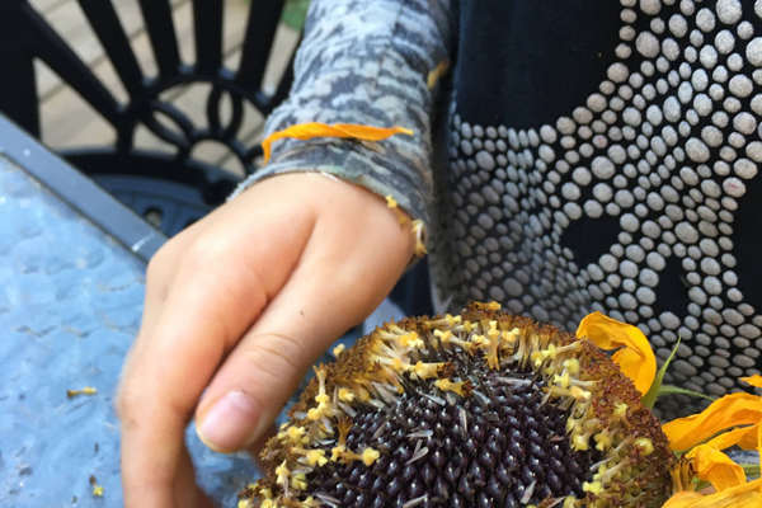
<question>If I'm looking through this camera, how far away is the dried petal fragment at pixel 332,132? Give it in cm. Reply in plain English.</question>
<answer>The z-distance from the camera to the dried petal fragment at pixel 332,132 is 21.4 centimeters.</answer>
